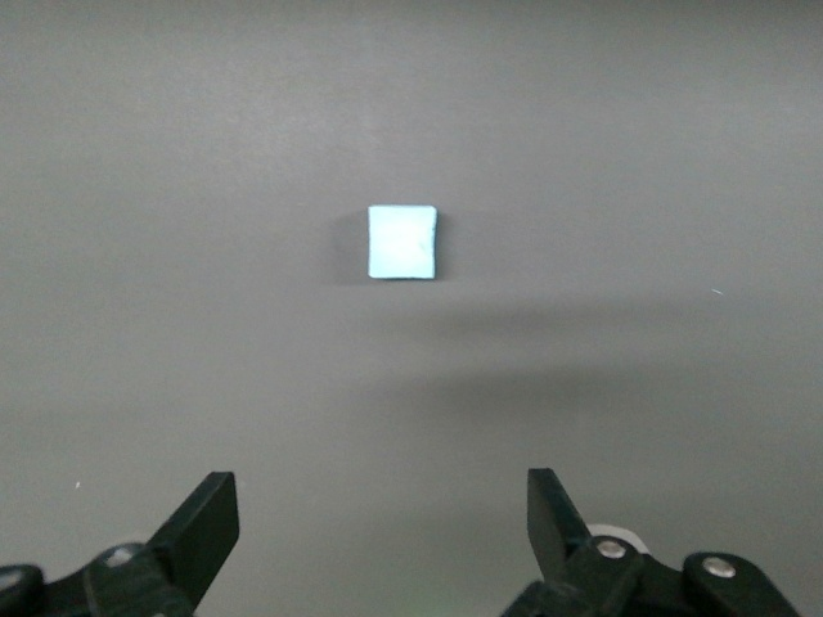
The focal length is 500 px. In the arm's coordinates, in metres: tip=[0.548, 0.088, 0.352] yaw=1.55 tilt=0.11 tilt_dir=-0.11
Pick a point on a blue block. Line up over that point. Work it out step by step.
Blue block: at (401, 230)
Where the gripper would land: (408, 306)
Error right in the picture ≈ -0.004 m
Error up in the picture ≈ 0.078 m
Picture right, in the arm's axes = (cos(yaw), sin(yaw)) = (cos(1.55), sin(1.55)) = (0.021, 1.000)
Picture up, in the arm's axes = (-sin(yaw), cos(yaw)) = (-1.000, 0.021)
Move = error right × picture right + error up × picture up = -0.004 × (0.021, 1.000) + 0.078 × (-1.000, 0.021) = (-0.078, -0.002) m
Goal = tip + move = (0.548, 0.088) + (-0.078, -0.002) = (0.470, 0.086) m
Distance to move = √((-0.078)² + (-0.002)²) = 0.078 m
Lined up before moving (within 0.02 m)? 0.078 ≥ 0.02, so no
